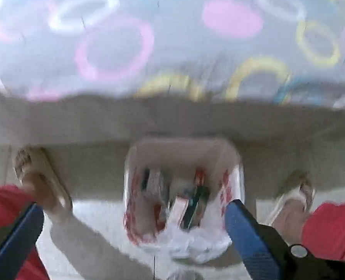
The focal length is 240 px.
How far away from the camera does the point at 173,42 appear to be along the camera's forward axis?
0.287 m

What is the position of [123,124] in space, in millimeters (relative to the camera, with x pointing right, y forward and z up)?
(-85, 408, 26)

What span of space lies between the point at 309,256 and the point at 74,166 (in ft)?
2.249

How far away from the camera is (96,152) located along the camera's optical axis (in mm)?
684

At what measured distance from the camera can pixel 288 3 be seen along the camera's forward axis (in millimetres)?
355

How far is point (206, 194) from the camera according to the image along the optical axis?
2.014 ft

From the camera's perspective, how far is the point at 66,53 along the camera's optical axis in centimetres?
27.3

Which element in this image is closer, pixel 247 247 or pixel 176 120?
pixel 247 247

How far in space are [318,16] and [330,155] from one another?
0.571m

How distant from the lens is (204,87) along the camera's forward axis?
0.291 meters

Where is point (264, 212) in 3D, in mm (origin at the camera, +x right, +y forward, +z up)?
(285, 658, -216)

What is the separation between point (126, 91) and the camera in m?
0.270

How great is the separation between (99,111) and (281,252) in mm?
316

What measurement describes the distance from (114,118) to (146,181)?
246 mm

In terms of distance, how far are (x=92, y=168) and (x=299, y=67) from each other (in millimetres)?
591

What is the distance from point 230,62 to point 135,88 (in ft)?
0.414

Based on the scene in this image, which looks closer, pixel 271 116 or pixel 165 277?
pixel 271 116

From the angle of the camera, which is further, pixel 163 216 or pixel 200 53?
pixel 163 216

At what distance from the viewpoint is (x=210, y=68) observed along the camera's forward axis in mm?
285

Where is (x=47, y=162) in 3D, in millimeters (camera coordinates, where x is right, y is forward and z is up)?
(-362, 622, -67)

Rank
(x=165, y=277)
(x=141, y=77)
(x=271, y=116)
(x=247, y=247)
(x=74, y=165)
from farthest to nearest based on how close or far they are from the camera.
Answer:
(x=74, y=165), (x=165, y=277), (x=271, y=116), (x=141, y=77), (x=247, y=247)

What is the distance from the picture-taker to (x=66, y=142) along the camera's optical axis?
1.529ft

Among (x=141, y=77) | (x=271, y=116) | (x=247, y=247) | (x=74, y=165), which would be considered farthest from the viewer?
(x=74, y=165)
